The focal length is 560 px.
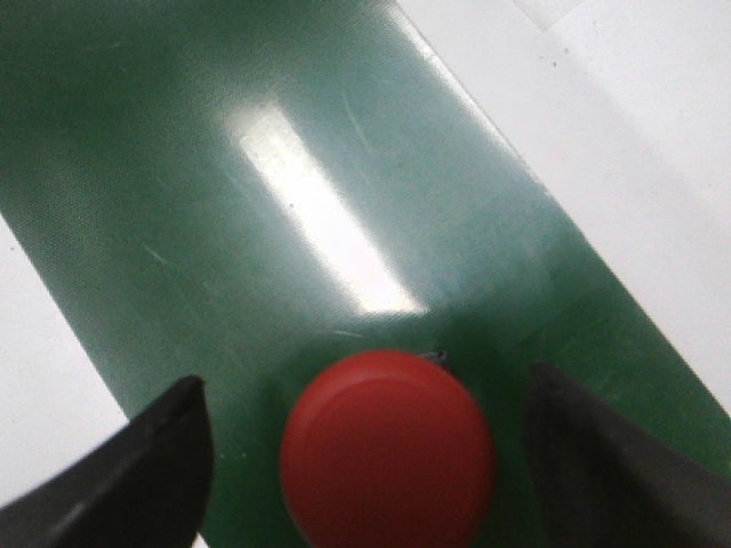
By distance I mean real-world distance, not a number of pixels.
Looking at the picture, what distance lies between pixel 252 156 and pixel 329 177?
0.087 feet

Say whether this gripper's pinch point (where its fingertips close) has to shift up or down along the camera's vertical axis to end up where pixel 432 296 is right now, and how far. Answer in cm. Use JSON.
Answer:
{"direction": "up", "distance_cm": 2.1}

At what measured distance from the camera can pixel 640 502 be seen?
7.2 cm

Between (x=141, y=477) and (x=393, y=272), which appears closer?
(x=141, y=477)

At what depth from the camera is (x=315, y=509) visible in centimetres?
11.1

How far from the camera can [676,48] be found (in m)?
0.26

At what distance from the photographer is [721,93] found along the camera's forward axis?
9.88 inches

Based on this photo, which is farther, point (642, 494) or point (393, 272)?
point (393, 272)

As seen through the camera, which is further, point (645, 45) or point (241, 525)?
point (645, 45)

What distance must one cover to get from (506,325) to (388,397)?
71mm

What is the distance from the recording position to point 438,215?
0.18 metres

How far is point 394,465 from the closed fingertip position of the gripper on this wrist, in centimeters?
1.1

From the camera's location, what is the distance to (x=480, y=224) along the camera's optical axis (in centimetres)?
17.7

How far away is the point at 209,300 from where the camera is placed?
180mm

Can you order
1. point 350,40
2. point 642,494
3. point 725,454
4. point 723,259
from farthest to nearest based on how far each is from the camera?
point 723,259
point 350,40
point 725,454
point 642,494

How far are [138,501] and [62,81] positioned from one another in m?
0.16

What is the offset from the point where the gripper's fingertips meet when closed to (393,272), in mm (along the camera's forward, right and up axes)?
(60, 7, 28)

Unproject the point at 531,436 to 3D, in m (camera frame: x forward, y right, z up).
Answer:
(0.112, 0.034, -0.035)

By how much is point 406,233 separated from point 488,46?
12.9cm

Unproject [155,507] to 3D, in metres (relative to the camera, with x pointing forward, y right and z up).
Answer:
(0.088, -0.032, -0.038)

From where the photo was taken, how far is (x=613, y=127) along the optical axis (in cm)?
25.2

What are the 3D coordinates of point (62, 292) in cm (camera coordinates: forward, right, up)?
(18.3, -9.6, -1.0)

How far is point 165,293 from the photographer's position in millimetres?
181

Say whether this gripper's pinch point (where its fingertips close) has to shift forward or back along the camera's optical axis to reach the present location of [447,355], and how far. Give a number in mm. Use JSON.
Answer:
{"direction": "forward", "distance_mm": 55}

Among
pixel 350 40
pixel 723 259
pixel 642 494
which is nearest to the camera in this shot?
pixel 642 494

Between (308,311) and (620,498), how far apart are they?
11.3 centimetres

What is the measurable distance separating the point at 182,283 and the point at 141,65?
0.08 metres
